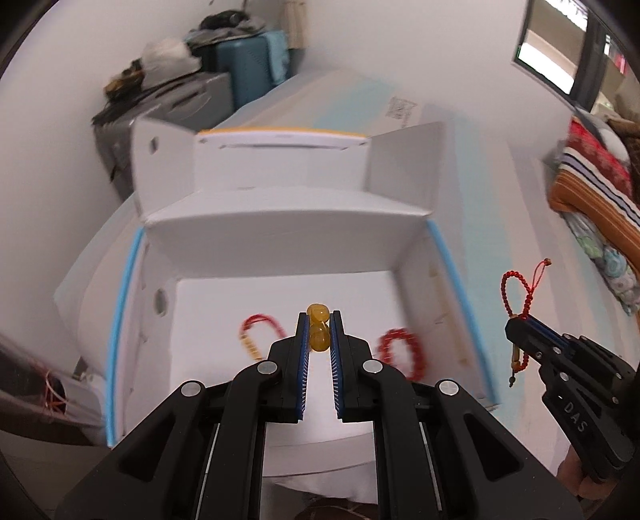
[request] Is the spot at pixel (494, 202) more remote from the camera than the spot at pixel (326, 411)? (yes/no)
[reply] Yes
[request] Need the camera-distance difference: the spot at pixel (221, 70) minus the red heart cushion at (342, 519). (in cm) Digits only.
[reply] No red heart cushion in this image
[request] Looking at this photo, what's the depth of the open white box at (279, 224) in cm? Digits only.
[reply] 25.7
